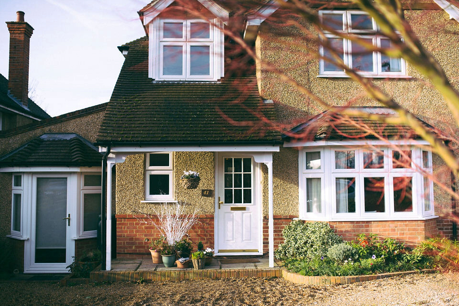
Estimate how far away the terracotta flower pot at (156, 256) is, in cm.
809.4
